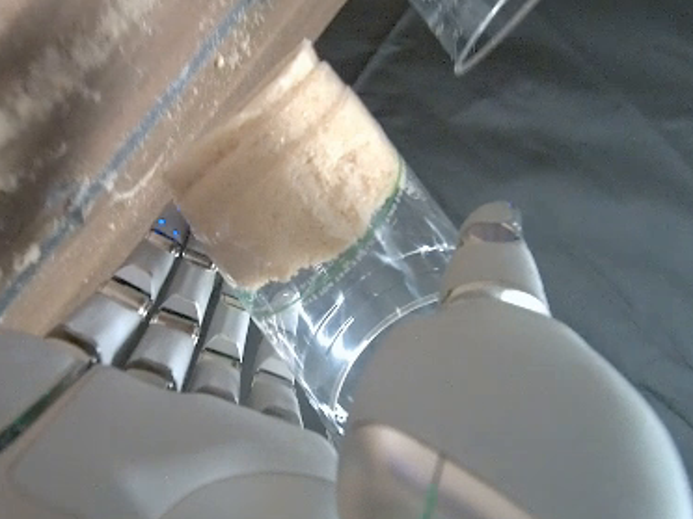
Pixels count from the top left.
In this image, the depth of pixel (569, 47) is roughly 68.9 cm.
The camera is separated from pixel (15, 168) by 13.7 cm.
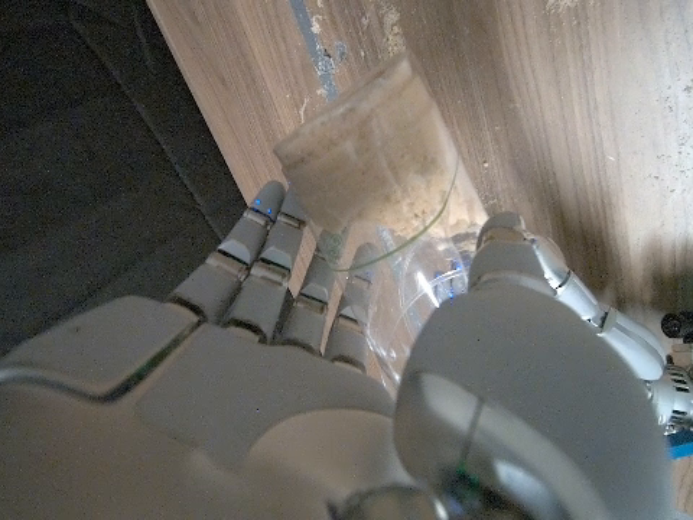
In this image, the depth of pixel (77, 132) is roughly 40.8 cm.
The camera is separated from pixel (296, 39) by 37.7 cm.
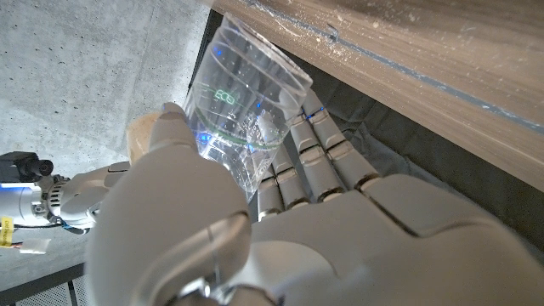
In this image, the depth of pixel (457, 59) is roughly 14.1 cm.
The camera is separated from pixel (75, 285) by 107.7 cm.
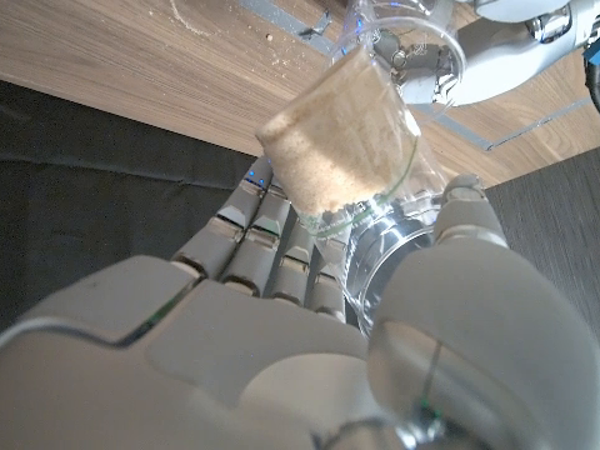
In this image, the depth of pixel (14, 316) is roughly 34.6 cm.
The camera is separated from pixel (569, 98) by 42.0 cm.
